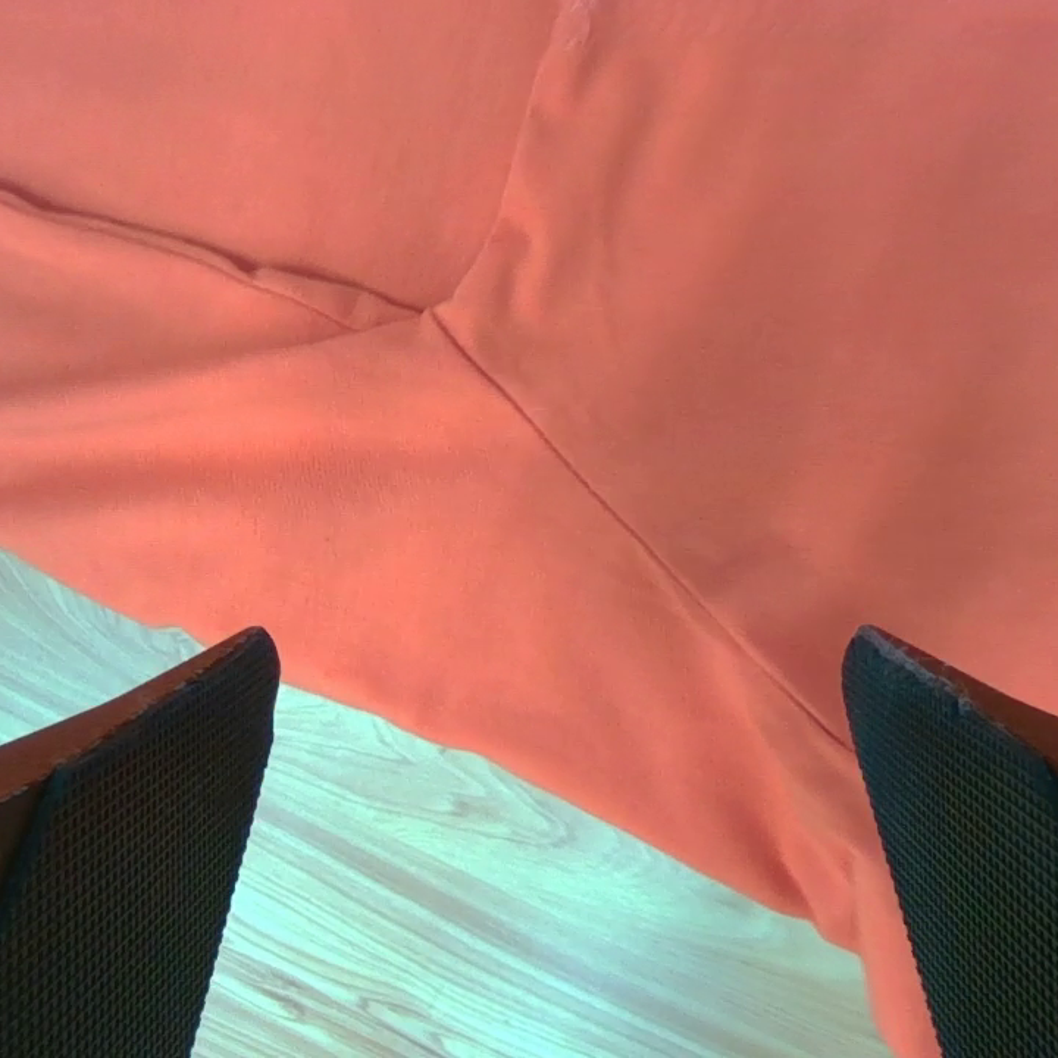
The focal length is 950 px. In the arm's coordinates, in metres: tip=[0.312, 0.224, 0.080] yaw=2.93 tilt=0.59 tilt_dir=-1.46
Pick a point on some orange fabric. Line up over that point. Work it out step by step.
Orange fabric: at (967, 329)
Where the gripper would land: (634, 503)
Offset right in the picture: about 0.066 m
Offset up in the picture: about 0.040 m
Picture right, in the arm's axes = (cos(yaw), sin(yaw)) = (cos(2.93), sin(2.93)) = (-0.978, 0.210)
Picture up, in the arm's axes = (-sin(yaw), cos(yaw)) = (-0.210, -0.978)
Move = offset right * picture right + offset up * picture up = 0.066 * (-0.978, 0.210) + 0.040 * (-0.210, -0.978) = (-0.073, -0.025) m
Goal = tip + move = (0.312, 0.224) + (-0.073, -0.025) = (0.239, 0.199) m
Distance to move = sqrt((-0.073)^2 + (-0.025)^2) = 0.077 m
Already lined up (within 0.02 m)? 0.077 >= 0.02, so no
